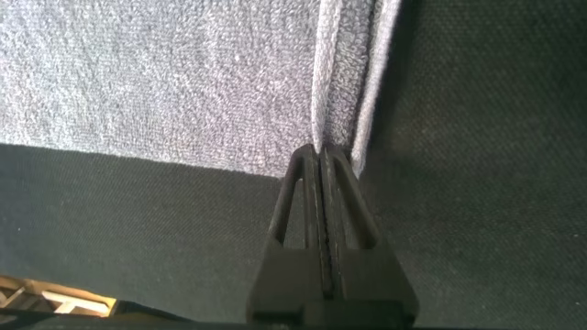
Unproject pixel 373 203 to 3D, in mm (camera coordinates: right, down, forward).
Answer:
(39, 17, 142)

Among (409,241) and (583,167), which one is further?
(409,241)

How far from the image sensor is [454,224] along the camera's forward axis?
13.6cm

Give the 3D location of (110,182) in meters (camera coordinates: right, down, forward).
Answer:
(-0.117, 0.010, 0.191)

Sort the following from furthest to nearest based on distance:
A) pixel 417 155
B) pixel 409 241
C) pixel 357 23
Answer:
pixel 409 241 > pixel 417 155 > pixel 357 23

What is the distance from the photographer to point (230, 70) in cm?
12.2

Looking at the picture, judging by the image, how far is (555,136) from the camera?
107mm

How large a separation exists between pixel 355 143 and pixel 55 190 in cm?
21.8

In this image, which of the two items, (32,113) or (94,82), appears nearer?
(94,82)

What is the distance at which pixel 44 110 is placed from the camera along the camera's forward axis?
0.16 metres

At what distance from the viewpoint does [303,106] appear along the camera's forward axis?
122 millimetres

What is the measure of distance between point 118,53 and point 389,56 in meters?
0.12

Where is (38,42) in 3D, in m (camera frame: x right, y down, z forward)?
(-0.122, -0.060, 0.141)

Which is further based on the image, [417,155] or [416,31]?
[417,155]

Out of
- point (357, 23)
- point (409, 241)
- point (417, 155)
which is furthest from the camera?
point (409, 241)

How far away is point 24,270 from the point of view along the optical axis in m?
0.29

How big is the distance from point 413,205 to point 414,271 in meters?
0.04

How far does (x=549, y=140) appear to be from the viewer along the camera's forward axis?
0.11 metres

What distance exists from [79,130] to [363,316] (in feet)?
0.57

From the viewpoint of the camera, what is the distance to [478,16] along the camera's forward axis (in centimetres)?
9.6

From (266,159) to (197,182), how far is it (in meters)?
0.05

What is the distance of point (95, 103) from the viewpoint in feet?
0.49
